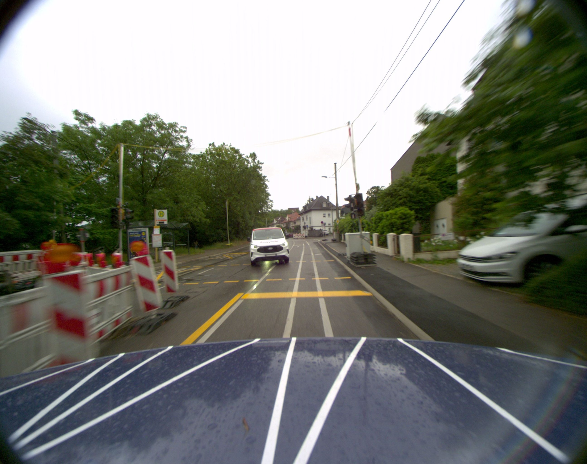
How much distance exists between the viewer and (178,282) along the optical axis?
488 cm

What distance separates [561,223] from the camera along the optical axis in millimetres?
3398

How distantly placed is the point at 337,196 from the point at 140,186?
20698mm

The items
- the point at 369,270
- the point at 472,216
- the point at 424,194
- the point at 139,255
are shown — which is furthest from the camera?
the point at 424,194

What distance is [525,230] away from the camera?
3.65 m

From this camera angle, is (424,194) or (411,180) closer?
(424,194)

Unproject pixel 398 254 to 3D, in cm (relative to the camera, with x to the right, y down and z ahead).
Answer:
(490, 98, 976)

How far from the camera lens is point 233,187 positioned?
110ft

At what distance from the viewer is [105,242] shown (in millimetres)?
14938

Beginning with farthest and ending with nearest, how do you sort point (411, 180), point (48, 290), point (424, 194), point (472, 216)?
point (411, 180) → point (424, 194) → point (472, 216) → point (48, 290)

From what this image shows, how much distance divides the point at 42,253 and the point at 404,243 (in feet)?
50.2

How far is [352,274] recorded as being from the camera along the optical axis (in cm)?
774

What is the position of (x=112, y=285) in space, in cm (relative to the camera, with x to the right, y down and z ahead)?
(-308, 86, 349)

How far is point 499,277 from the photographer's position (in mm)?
4337

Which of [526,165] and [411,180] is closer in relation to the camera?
[526,165]

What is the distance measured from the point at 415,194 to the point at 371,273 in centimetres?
1121

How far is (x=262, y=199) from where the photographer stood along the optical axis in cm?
4992

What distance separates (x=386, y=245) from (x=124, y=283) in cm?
1082

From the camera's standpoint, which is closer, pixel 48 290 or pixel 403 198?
pixel 48 290

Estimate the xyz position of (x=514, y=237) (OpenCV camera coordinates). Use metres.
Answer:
(3.98, 0.06, 3.73)

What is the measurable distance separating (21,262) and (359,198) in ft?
44.8

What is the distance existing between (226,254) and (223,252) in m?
1.28

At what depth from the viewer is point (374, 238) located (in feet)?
40.7
